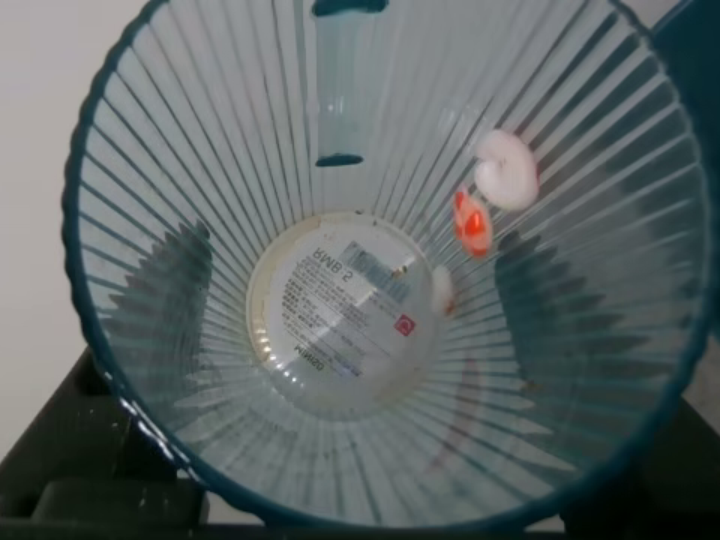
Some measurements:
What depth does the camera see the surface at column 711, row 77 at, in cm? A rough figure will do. 27
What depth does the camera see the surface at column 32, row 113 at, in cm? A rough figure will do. 31
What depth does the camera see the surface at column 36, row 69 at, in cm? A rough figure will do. 31
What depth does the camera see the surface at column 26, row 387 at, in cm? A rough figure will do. 30
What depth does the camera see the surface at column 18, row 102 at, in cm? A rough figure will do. 31
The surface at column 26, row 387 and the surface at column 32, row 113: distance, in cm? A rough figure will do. 19
